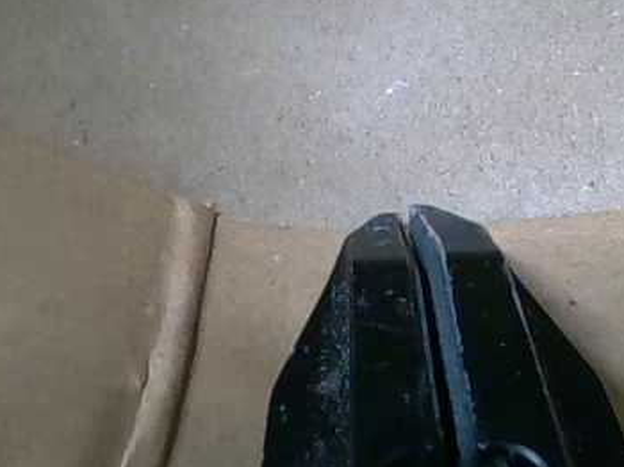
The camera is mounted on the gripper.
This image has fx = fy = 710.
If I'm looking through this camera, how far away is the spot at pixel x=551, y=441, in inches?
The camera is 2.4in from the spot at pixel x=551, y=441.
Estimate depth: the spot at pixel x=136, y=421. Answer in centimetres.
Estimated at 9.5cm.
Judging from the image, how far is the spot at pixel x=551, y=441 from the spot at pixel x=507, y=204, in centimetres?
I get 5.1cm.
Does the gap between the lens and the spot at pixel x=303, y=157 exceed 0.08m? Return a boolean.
true
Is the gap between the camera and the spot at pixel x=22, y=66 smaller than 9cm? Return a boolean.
false
